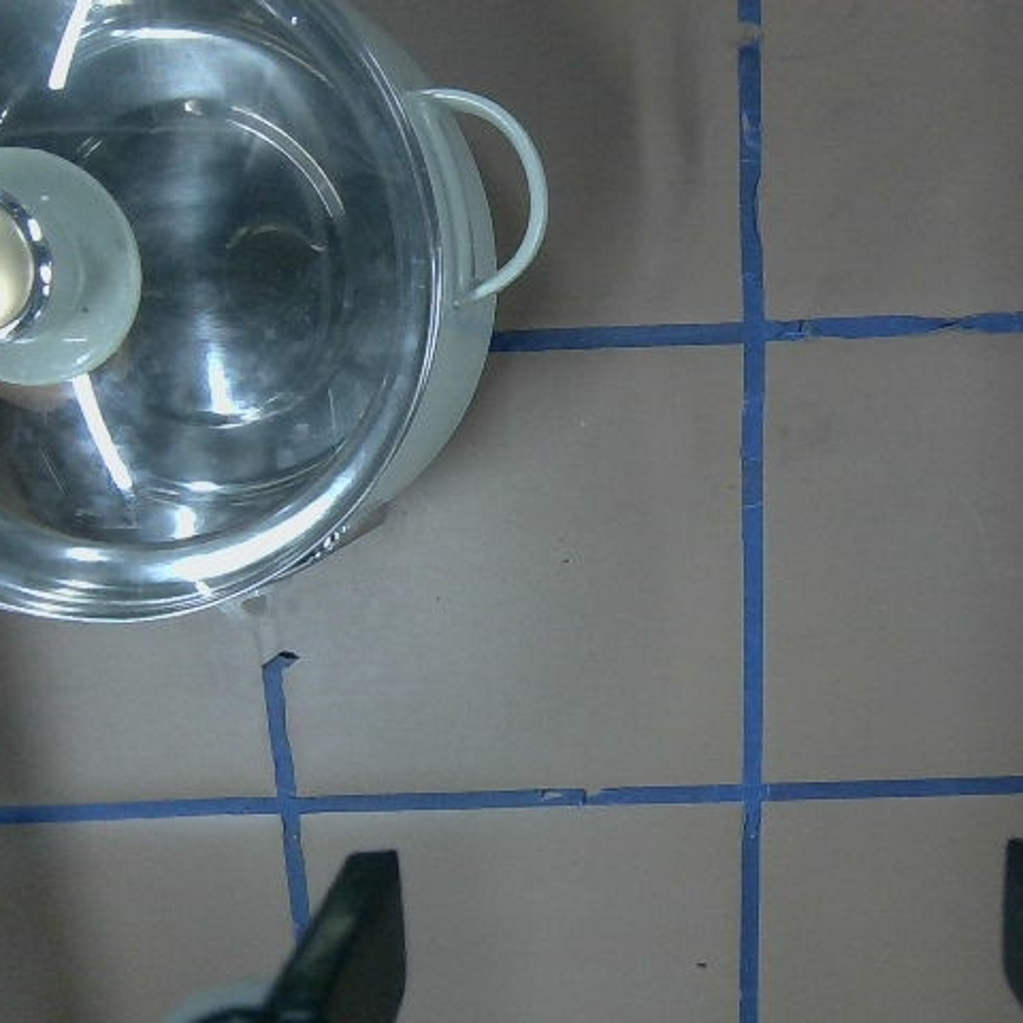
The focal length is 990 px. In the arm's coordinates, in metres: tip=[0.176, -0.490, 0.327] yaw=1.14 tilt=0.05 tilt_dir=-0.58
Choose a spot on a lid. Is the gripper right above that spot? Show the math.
Lid: pixel (188, 244)
Going straight down, the gripper lands at: (653, 522)
Error right in the image: about -0.198 m
Error up in the image: about 0.132 m
Image right, in the arm's axes = (cos(yaw), sin(yaw)) = (cos(1.14), sin(1.14)) = (0.418, 0.909)
Image up, in the arm's axes = (-sin(yaw), cos(yaw)) = (-0.909, 0.418)
Move = error right * image right + error up * image up = -0.198 * (0.418, 0.909) + 0.132 * (-0.909, 0.418) = (-0.203, -0.125) m
Goal = tip + move = (0.176, -0.490) + (-0.203, -0.125) = (-0.027, -0.615) m
Distance to move = sqrt((-0.203)^2 + (-0.125)^2) = 0.238 m
Lined up (within 0.02 m)? 0.238 >= 0.02, so no
